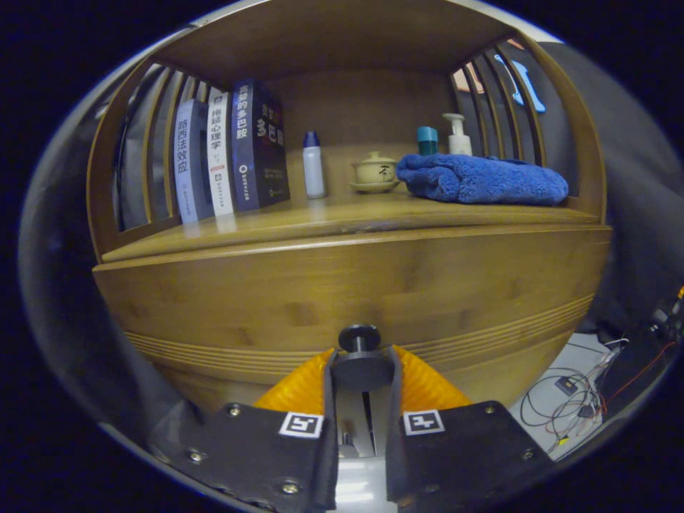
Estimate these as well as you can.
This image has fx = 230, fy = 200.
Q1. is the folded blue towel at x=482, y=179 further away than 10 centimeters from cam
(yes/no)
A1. yes

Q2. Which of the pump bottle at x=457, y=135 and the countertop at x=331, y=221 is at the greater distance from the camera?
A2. the pump bottle

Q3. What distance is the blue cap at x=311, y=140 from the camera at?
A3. roughly 34.7 centimeters

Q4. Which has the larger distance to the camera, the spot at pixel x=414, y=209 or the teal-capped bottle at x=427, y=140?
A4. the teal-capped bottle at x=427, y=140

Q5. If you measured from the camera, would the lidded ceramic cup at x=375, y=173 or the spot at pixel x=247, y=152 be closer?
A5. the spot at pixel x=247, y=152

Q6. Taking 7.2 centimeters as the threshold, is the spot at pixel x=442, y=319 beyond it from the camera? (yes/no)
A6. yes

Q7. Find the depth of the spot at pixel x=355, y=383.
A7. roughly 11.2 centimeters

